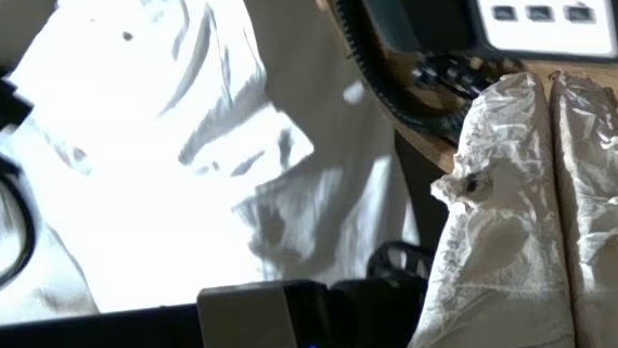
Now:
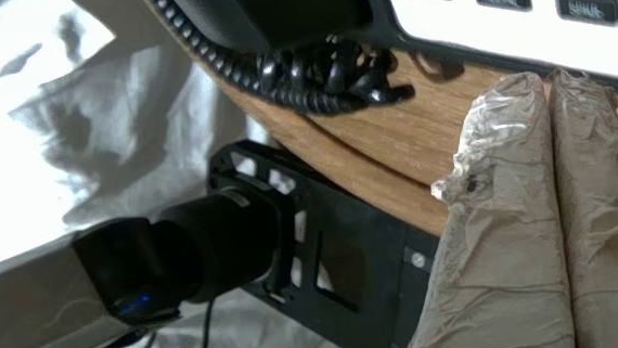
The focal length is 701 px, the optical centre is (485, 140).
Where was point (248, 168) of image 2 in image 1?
[401, 261]
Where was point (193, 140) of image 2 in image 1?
[357, 251]
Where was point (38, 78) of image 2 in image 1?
[256, 180]
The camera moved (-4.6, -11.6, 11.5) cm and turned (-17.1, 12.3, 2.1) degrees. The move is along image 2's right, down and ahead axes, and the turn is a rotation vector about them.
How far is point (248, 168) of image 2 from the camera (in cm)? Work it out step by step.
In image 1: (401, 261)
Lens distortion: small
Corrected for the turn = (401, 261) rotated by (17.1, -12.3, -2.1) degrees = (243, 56)
Parallax in y = 56 - 168 = -112 px
Pixels from centre = 56 - 140 = -84 px
Depth = (focal length * move down - pixels from centre * move ahead) / parallax = (701 * (-11.6) - (-84) * 11.5) / (-112) = (-8131.6 - (-966)) / (-112) = -7165.6 / (-112) = 64.0 cm
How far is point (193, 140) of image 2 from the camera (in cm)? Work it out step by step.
In image 1: (357, 251)
Lens distortion: small
Corrected for the turn = (357, 251) rotated by (17.1, -12.3, -2.1) degrees = (193, 48)
Parallax in y = 48 - 140 = -92 px
Pixels from centre = 48 - 140 = -92 px
Depth = (focal length * move down - pixels from centre * move ahead) / parallax = (701 * (-11.6) - (-92) * 11.5) / (-92) = (-8131.6 - (-1058)) / (-92) = -7073.6 / (-92) = 76.9 cm
